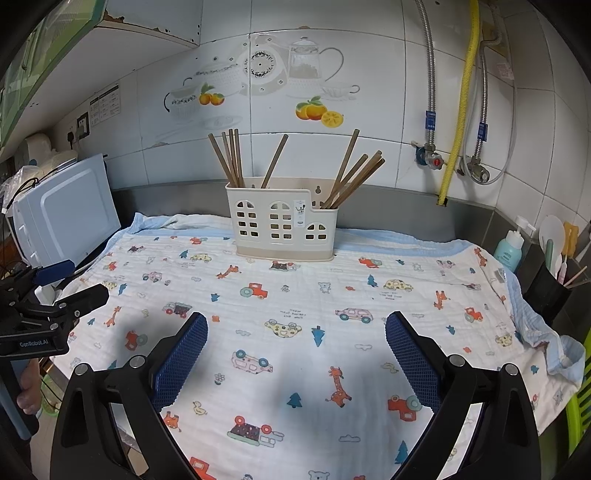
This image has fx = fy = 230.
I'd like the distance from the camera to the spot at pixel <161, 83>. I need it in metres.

Close to 0.378 metres.

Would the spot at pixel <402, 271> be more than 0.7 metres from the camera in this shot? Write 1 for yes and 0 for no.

0

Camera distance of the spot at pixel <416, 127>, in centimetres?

Somewhere near 38.8 centimetres.

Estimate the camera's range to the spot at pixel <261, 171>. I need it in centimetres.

Depth: 49.9 centimetres.

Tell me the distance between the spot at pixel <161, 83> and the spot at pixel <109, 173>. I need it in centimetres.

It comes to 36.0 centimetres.

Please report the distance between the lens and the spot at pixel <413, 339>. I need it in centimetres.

Maybe 8.2 centimetres.

